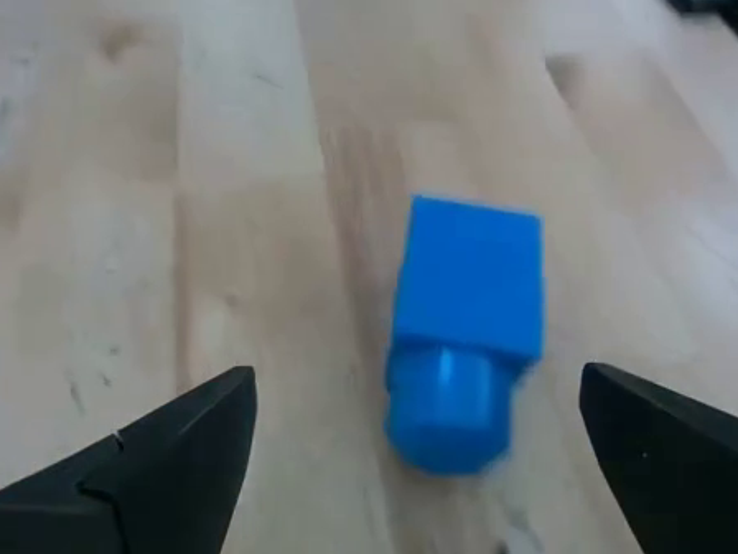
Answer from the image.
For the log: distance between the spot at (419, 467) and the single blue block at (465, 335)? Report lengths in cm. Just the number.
3.2
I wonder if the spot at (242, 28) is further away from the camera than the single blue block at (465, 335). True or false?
true
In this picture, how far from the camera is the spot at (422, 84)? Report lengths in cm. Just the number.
20.4
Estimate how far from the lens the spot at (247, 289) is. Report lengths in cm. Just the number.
15.2
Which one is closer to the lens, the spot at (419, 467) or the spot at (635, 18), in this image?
spot at (419, 467)
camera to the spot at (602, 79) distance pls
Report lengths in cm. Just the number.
21.0
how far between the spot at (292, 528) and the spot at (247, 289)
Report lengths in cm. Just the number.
6.5
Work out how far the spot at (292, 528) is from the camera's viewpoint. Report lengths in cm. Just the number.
11.8
